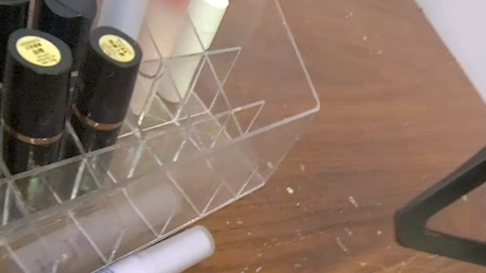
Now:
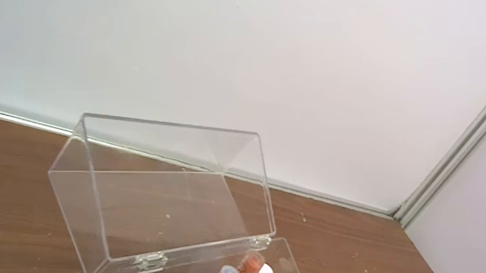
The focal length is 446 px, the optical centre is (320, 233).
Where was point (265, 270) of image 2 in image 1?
out of view
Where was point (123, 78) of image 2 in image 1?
out of view
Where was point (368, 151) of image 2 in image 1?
out of view
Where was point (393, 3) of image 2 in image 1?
out of view
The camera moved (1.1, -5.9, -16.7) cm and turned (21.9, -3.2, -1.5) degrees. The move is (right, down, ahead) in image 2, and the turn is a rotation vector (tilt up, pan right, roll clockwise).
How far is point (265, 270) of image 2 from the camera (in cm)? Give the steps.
Match in image 1: out of view, so can't triangulate
Estimated depth ≈ 42.4 cm
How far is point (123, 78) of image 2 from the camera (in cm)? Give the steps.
Match in image 1: out of view, so can't triangulate
Estimated depth ≈ 55.2 cm
